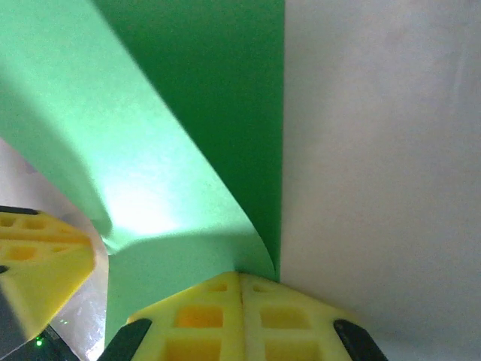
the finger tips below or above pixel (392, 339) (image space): above
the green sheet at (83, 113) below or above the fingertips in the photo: above
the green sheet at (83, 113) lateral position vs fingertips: 56 mm to the left
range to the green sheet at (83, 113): 102 mm
